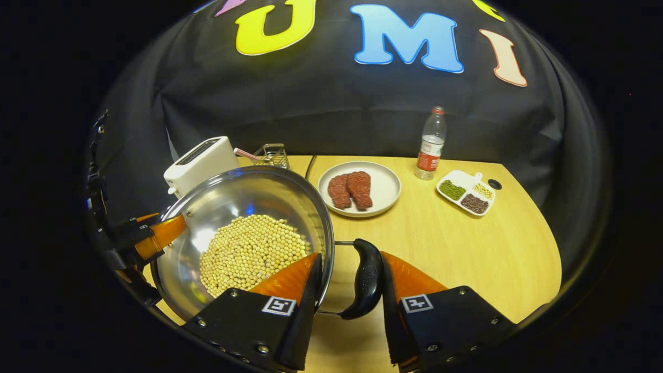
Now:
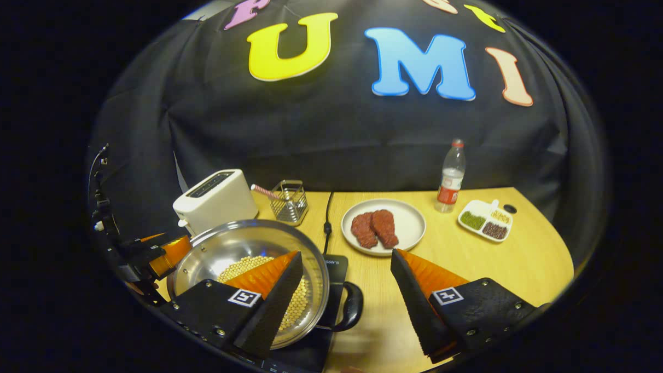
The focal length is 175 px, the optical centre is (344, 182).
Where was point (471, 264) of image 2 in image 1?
[446, 235]
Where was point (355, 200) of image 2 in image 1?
[335, 162]
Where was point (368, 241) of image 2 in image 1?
[342, 201]
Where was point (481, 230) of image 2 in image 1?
[460, 201]
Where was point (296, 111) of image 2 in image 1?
[280, 80]
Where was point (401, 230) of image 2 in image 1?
[376, 192]
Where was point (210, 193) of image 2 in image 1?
[197, 159]
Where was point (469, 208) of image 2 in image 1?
[450, 178]
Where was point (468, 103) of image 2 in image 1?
[455, 76]
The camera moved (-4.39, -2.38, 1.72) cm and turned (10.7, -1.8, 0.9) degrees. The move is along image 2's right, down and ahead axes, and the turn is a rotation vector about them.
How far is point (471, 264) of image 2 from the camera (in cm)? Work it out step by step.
In image 1: (446, 235)
Lens distortion: too large to triangulate
Estimated depth ≈ 26.0 cm
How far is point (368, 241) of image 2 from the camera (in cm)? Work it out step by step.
In image 1: (342, 201)
Lens distortion: too large to triangulate
Estimated depth ≈ 35.8 cm
